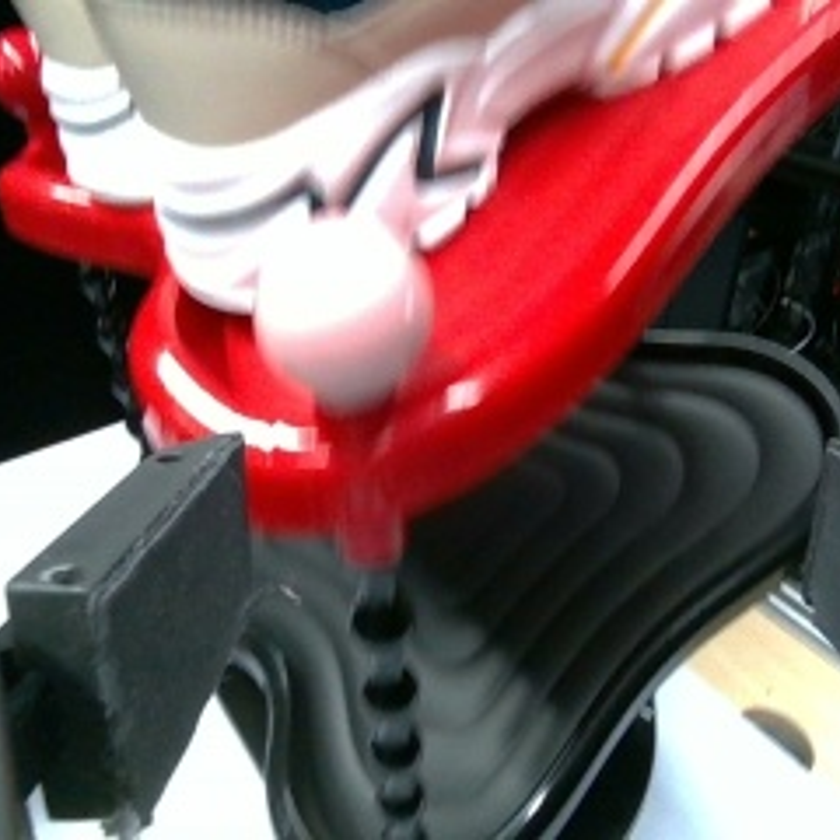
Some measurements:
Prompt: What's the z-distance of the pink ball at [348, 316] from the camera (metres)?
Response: 0.120

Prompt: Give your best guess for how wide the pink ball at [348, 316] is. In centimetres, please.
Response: 2.9

